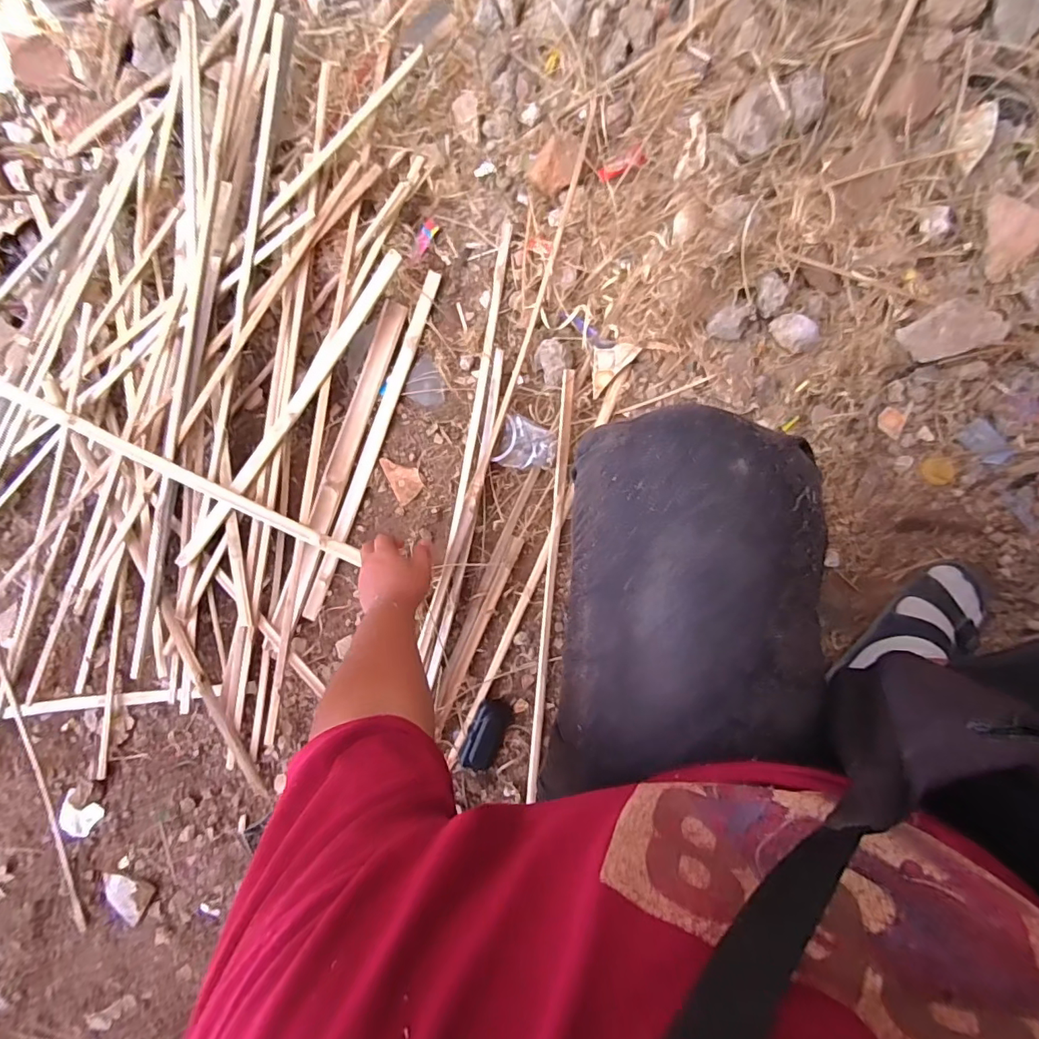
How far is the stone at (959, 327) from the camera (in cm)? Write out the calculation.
Edges: (898, 343), (1001, 314)
Real size ≈ 13.3 cm
Size in pixels = √((1001 − 898)² + (343 − 314)²) = 107 px
Focal length ≈ 510 px
Depth = focal length × real size ÷ size in pixels = 510 × 13.3 ÷ 107 = 63.4 cm
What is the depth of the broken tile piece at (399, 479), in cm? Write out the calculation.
Edges: (382, 457), (406, 506)
Real size ≈ 8.5 cm
Size in pixels = √((406 − 382)² + (506 − 457)²) = 55 px
Depth = focal length × real size ÷ size in pixels = 510 × 8.5 ÷ 55 = 78.8 cm
